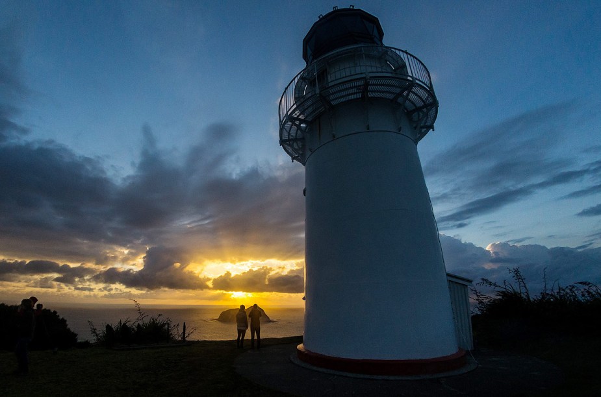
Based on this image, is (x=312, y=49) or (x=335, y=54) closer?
(x=335, y=54)

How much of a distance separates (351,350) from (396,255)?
283 cm

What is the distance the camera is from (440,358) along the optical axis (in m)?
7.61

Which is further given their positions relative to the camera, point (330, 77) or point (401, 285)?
point (330, 77)

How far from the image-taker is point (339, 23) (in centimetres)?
1198

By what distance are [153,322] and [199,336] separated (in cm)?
6034

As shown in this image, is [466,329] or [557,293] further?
[557,293]

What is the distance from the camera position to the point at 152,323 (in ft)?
45.7

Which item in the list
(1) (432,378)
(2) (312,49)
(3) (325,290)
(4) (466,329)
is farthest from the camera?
(2) (312,49)

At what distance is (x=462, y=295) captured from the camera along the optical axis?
11.0 m

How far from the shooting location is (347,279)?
27.7 feet

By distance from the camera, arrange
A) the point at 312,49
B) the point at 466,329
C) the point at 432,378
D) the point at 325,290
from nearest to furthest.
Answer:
the point at 432,378 → the point at 325,290 → the point at 466,329 → the point at 312,49

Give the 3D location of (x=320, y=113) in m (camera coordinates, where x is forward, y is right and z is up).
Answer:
(10.31, 0.71, 3.00)

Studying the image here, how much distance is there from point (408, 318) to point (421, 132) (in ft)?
23.2

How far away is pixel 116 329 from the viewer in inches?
498

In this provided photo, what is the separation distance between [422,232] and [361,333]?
3.36 meters

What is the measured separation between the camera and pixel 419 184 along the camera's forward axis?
30.5 ft

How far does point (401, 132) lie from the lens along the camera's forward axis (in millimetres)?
9695

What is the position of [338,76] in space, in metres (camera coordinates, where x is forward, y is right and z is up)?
(10.54, 1.35, 4.39)

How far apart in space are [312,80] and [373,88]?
2.92 m

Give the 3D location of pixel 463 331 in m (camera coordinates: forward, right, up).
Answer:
(10.50, 5.82, -4.77)

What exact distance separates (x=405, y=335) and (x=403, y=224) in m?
2.93

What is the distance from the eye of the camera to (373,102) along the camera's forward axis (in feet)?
31.8
